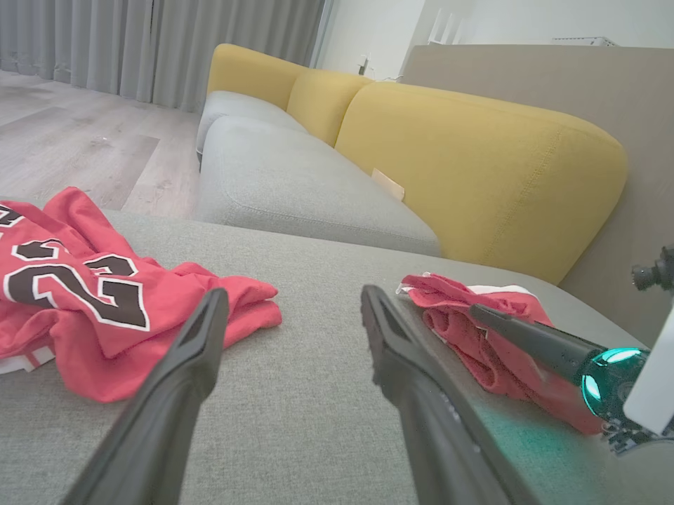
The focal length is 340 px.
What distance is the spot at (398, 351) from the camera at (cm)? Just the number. 7.9
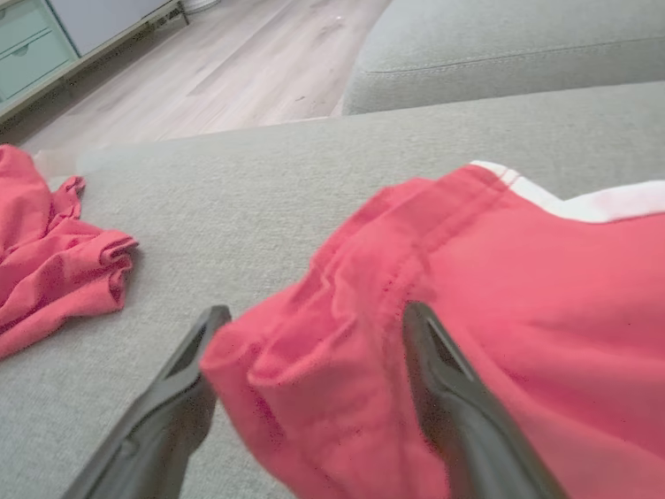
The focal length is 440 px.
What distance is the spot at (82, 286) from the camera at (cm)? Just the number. 23.0
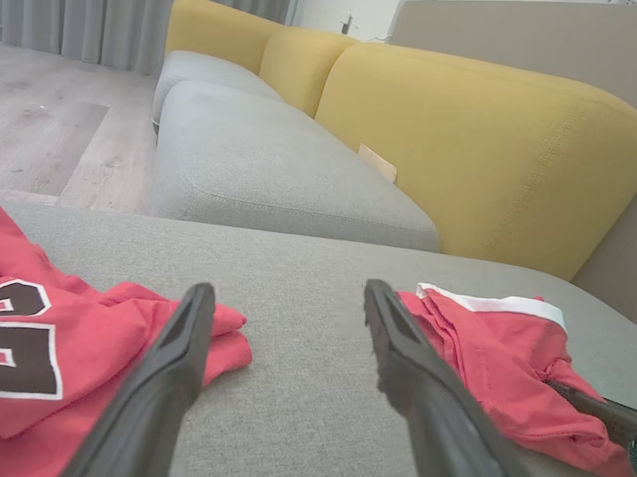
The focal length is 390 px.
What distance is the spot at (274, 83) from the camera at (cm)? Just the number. 225.3
